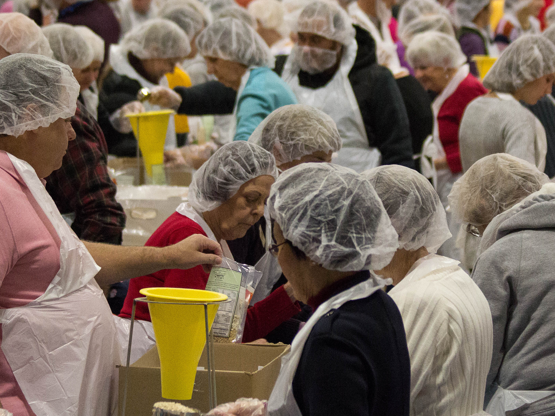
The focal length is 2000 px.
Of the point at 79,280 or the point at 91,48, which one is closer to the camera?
the point at 79,280

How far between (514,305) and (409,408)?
3.15 ft

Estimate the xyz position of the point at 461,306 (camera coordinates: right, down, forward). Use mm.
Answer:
(411, 221, 4461)

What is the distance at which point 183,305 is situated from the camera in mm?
4271

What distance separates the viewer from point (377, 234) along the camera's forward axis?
383cm

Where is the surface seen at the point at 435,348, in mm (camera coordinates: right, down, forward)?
(348, 310, 4397)

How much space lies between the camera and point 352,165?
30.5 feet

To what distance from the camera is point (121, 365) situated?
16.3 ft

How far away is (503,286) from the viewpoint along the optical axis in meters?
5.11

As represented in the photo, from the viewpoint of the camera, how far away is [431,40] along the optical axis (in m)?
10.5

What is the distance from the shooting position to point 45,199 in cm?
494

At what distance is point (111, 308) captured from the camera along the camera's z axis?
802 centimetres

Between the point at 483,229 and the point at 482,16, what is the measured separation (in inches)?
388

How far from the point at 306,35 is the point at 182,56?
1546 millimetres

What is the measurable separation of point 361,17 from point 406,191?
8310mm

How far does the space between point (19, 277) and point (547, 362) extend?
1.35m

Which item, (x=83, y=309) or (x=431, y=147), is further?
(x=431, y=147)

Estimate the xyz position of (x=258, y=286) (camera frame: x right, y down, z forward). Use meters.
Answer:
(-0.06, 0.26, 6.62)

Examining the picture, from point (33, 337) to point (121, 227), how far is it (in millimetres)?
2563

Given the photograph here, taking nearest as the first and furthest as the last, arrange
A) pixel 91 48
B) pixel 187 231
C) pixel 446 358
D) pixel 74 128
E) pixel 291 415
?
1. pixel 291 415
2. pixel 446 358
3. pixel 187 231
4. pixel 74 128
5. pixel 91 48

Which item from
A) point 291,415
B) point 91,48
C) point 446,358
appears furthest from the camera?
point 91,48

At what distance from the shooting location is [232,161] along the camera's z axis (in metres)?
5.80
